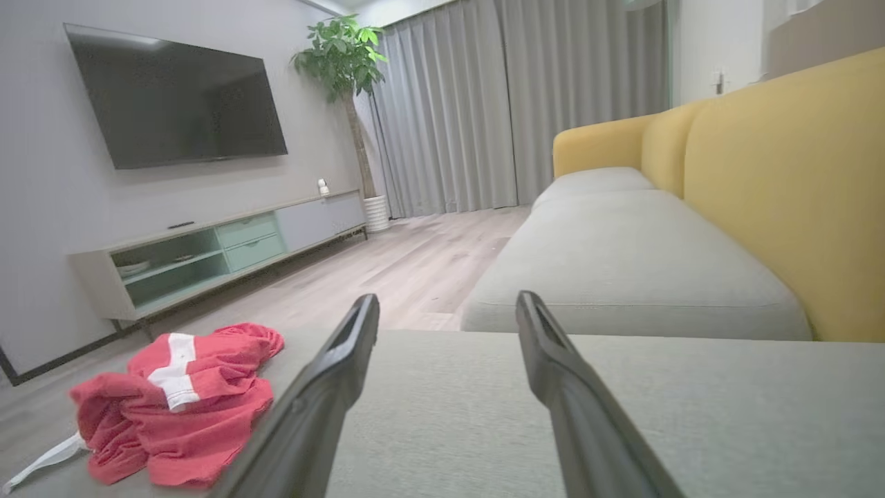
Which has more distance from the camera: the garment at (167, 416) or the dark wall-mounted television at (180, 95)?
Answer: the dark wall-mounted television
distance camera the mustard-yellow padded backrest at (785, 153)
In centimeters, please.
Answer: 59.5 centimeters
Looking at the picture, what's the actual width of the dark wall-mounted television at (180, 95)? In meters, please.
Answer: 0.740 meters
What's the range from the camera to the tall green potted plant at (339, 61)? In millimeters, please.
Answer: 3045 millimeters
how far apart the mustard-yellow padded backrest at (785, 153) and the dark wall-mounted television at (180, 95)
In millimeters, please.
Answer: 2836 millimeters
